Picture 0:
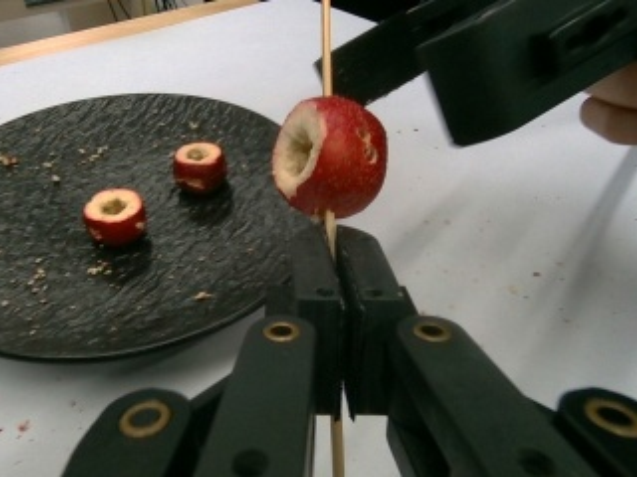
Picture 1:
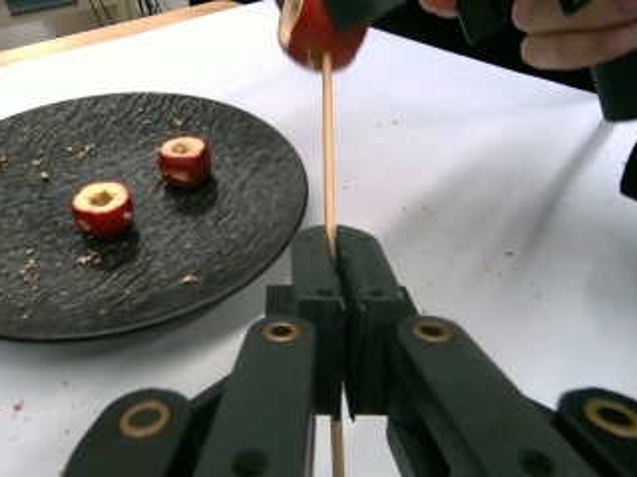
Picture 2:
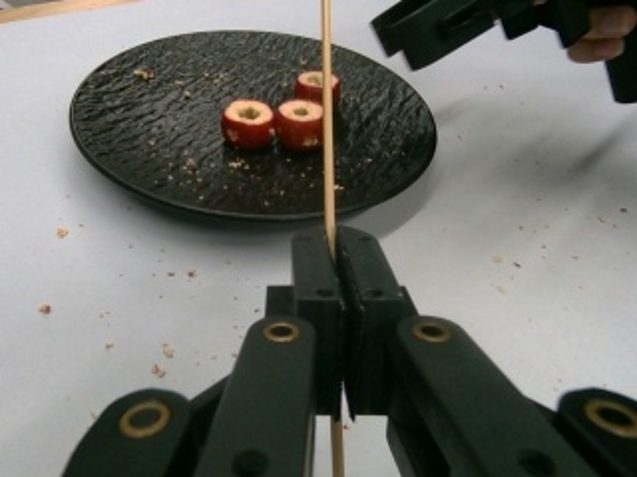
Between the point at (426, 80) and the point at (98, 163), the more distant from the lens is the point at (426, 80).
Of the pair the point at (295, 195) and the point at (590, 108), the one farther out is the point at (590, 108).
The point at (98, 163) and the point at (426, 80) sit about 27 centimetres from each other.
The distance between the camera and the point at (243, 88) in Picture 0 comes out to 36 centimetres.
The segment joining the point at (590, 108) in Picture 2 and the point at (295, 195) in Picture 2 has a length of 28 centimetres.
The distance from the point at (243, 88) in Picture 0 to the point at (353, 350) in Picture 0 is 33 centimetres.
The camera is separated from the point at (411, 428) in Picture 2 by 7 centimetres.
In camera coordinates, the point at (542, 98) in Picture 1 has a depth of 41 centimetres.
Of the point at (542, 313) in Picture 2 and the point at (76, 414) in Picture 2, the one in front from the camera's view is the point at (76, 414) in Picture 2.
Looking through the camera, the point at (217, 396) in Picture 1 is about 7 centimetres away.
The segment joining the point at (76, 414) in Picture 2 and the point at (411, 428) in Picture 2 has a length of 12 centimetres.
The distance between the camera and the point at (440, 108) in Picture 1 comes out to 38 centimetres.
